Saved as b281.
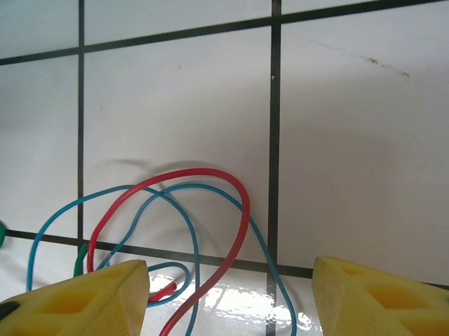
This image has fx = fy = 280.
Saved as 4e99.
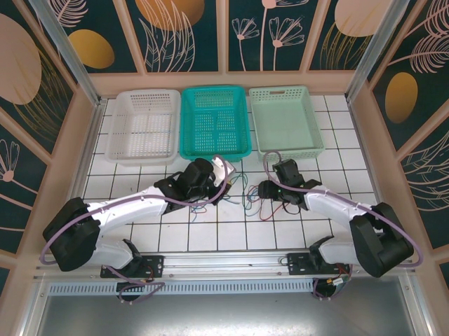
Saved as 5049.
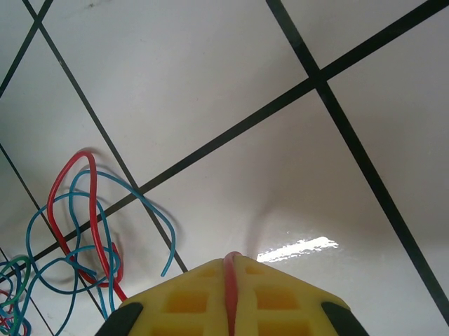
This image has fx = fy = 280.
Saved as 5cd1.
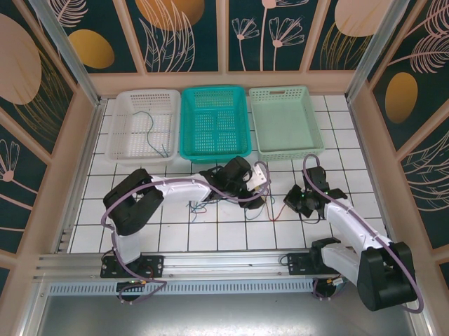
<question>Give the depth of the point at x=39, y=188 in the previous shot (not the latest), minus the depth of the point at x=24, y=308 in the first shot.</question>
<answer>124 mm.</answer>
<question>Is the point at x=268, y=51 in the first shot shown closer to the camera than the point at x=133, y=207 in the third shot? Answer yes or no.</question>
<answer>Yes.</answer>
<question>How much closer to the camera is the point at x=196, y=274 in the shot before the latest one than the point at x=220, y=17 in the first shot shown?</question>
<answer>40 mm.</answer>
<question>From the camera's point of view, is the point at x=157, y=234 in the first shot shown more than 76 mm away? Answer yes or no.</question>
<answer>Yes.</answer>
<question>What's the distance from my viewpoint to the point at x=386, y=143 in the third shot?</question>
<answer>About 84 mm.</answer>
